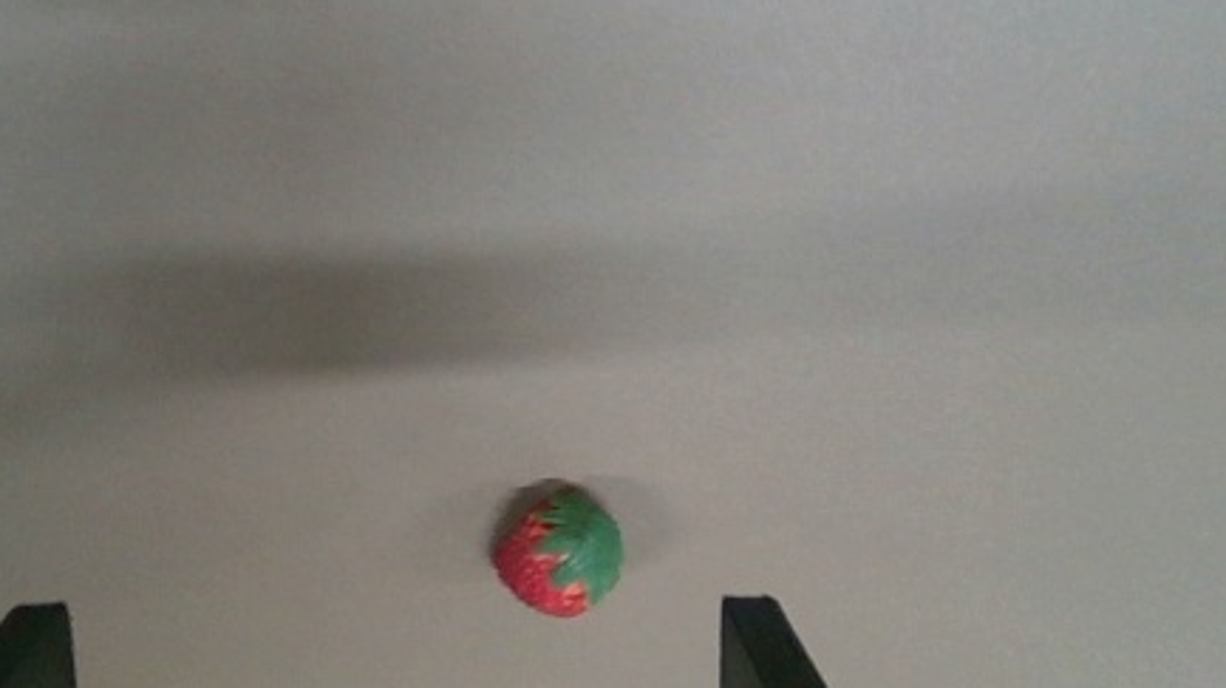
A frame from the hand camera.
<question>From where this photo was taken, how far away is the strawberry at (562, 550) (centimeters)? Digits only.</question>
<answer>29.6</answer>
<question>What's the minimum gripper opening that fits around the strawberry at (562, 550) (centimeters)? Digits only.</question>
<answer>3.2</answer>
